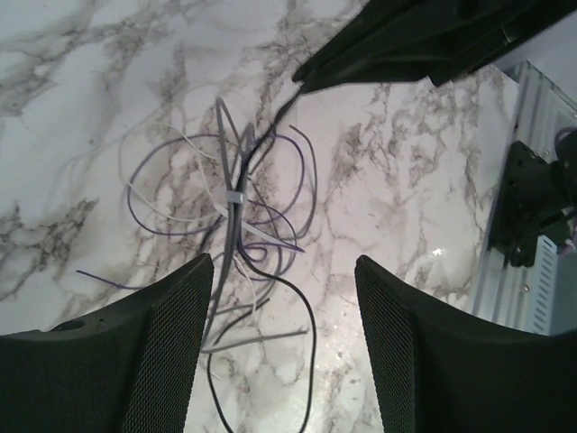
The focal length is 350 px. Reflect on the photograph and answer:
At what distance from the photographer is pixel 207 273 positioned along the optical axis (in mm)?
145

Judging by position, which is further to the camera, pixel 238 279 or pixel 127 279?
pixel 238 279

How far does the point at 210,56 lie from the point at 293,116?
0.114 metres

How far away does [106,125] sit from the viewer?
326mm

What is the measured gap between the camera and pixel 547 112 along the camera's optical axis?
617 millimetres

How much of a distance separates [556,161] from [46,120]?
55.9cm

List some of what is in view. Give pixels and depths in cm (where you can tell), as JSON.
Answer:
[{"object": "pale zip tie", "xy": [234, 196]}, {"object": "table", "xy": [108, 54], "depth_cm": 35.1}, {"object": "wires", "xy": [238, 220]}]

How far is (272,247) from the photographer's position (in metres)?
0.345

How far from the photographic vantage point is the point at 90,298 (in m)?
0.276

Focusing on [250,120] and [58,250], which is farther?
[250,120]

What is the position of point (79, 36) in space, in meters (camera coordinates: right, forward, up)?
(-0.206, 0.346, 0.179)

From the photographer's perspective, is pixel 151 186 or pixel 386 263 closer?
pixel 151 186

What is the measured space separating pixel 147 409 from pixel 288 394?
246 mm

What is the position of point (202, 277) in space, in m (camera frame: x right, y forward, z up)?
(-0.033, 0.137, -0.023)

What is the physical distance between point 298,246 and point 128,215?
0.527 feet

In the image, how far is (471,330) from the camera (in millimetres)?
71

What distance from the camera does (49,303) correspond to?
0.869 ft

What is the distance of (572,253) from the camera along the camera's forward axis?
50.8 cm
